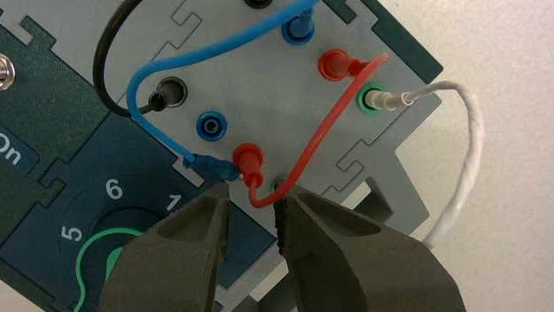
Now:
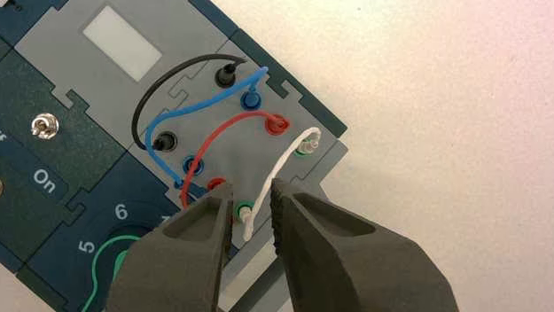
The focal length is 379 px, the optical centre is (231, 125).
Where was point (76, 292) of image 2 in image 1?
[65, 287]
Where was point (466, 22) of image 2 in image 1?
out of view
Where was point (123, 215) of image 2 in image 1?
[117, 194]
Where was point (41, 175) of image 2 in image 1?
[0, 142]
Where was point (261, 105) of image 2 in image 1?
[315, 36]
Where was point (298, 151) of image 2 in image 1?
[366, 104]
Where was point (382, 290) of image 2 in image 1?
on the gripper
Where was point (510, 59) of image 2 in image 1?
out of view
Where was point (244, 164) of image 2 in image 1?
[285, 123]
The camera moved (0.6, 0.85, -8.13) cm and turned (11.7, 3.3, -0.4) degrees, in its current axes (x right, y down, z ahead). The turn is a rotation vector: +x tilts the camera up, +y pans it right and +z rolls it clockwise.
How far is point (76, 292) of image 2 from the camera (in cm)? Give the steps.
In image 1: (65, 287)
Lens distortion: small
With the camera's turn undone = (65, 287) rotated by (-11.7, -3.3, 0.4) degrees = (14, 394)
Shift in y = 394 - 292 = 102 px
Pixels from centre = 394 - 125 = 269 px
Depth = (focal length * move down - pixels from centre * move ahead) / shift = (379 * 0.85 - 269 * (-8.13)) / 102 = (322.15 - (-2186.97)) / 102 = 2509.12 / 102 = 24.6 cm
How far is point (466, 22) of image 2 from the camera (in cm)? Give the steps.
In image 1: out of view, so can't triangulate
Estimated depth ≈ 34.4 cm
